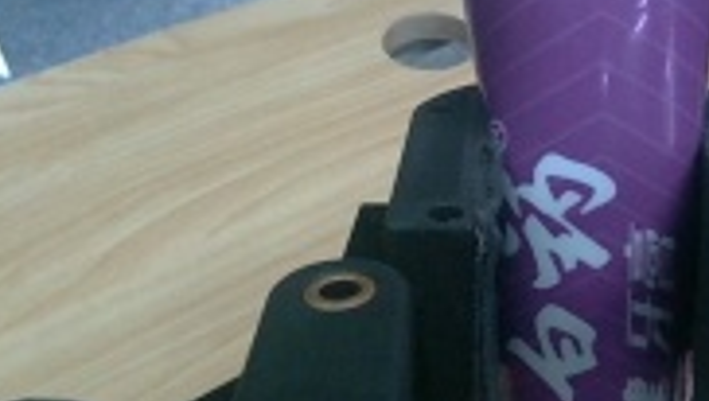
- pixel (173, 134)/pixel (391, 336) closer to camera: Pixel (391, 336)
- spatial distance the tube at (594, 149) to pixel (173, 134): 33.5 centimetres
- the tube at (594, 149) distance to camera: 8.4 centimetres
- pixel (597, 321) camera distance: 8.7 centimetres
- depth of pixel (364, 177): 37.5 centimetres
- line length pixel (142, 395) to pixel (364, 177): 12.5 centimetres
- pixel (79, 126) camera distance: 41.0 centimetres
